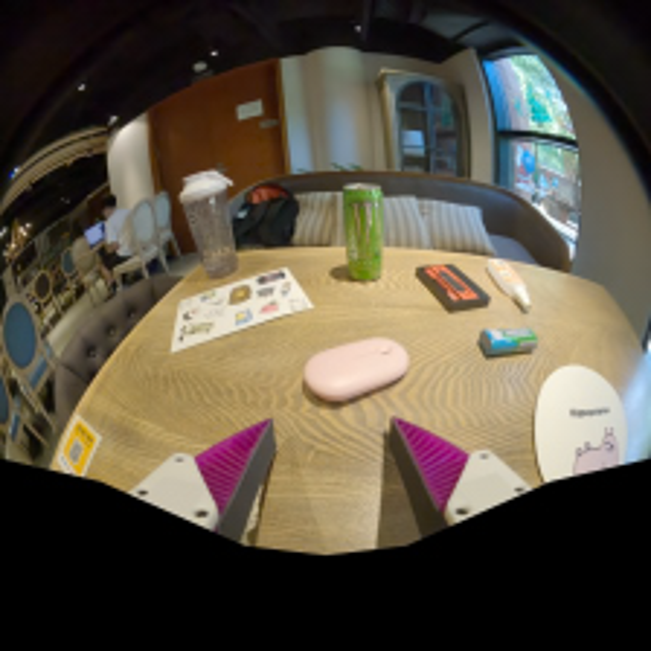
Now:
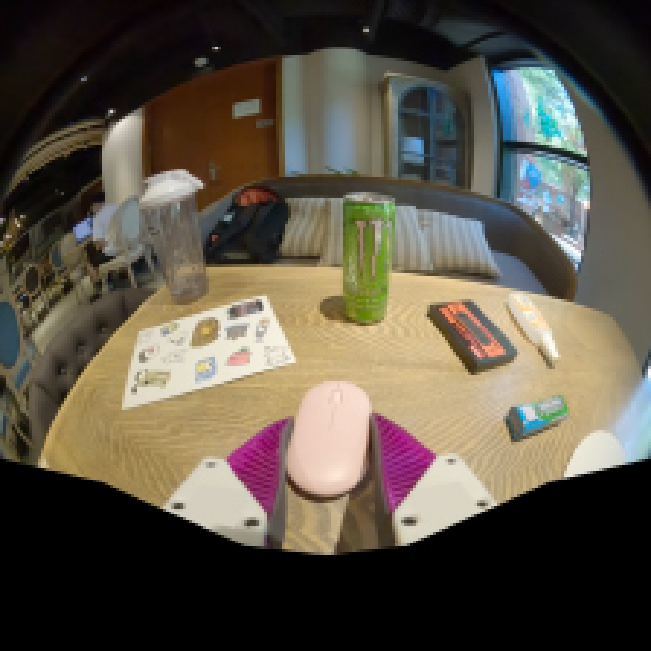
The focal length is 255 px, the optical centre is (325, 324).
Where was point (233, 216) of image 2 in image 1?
[247, 212]
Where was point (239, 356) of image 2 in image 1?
[269, 306]
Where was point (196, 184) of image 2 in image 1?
[226, 182]
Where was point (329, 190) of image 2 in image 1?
[334, 184]
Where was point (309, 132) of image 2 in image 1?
[312, 130]
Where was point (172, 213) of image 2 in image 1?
[208, 206]
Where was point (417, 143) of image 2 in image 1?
[416, 137]
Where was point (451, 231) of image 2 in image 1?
[450, 217]
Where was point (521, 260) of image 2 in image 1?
[518, 241]
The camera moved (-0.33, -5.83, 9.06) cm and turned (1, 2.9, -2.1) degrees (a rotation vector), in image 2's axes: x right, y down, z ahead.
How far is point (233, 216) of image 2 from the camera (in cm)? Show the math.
Match in image 1: (247, 212)
Lens distortion: too large to triangulate
Depth ≈ 114.3 cm
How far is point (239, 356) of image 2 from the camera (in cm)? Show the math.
Match in image 1: (269, 306)
Lens distortion: small
Without the rotation = (269, 306) rotated by (-1, -2.9, 2.1) degrees = (256, 308)
Parallax in y = 308 − 356 = -48 px
Pixels from centre = 308 − 324 = -16 px
Depth = (focal length × move down − pixels from centre × move ahead) ÷ parallax = (255 × (-5.83) − (-16) × 9.06) ÷ (-48) = (-1486.65 − (-144.96)) ÷ (-48) = -1341.69 ÷ (-48) = 28.0 cm
